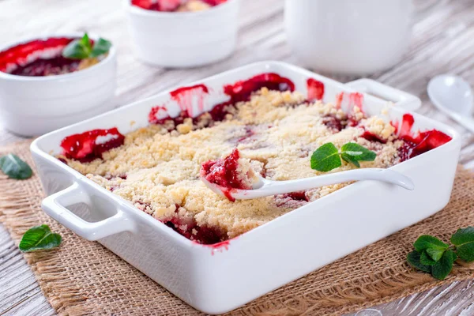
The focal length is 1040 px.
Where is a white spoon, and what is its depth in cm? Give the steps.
Location: (313, 182)
Endpoints: (208, 187), (409, 178)
Apparent size = sqrt((409 - 208)^2 + (187 - 178)^2) = 201 px
Physical size ≈ 13.2 cm
Depth = focal length * physical size / apparent size = 1040 * 13.2 / 201 = 68.3 cm
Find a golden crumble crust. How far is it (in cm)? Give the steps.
Location: (258, 144)
Endpoints: (71, 166), (393, 128)
Apparent size = sqrt((393 - 71)^2 + (166 - 128)^2) = 324 px
Physical size ≈ 23.9 cm
Depth = focal length * physical size / apparent size = 1040 * 23.9 / 324 = 76.7 cm
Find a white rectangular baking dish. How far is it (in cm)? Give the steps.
Location: (265, 242)
Endpoints: (56, 220), (451, 188)
Apparent size = sqrt((451 - 56)^2 + (220 - 188)^2) = 396 px
Physical size ≈ 25.7 cm
Depth = focal length * physical size / apparent size = 1040 * 25.7 / 396 = 67.5 cm
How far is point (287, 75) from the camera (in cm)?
86.8
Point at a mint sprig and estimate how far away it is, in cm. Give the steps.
Location: (335, 156)
Endpoints: (311, 159), (374, 152)
Apparent size = sqrt((374 - 311)^2 + (159 - 152)^2) = 63 px
Physical size ≈ 4.4 cm
Depth = focal length * physical size / apparent size = 1040 * 4.4 / 63 = 72.6 cm
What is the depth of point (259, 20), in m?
1.151
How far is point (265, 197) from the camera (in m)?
0.695
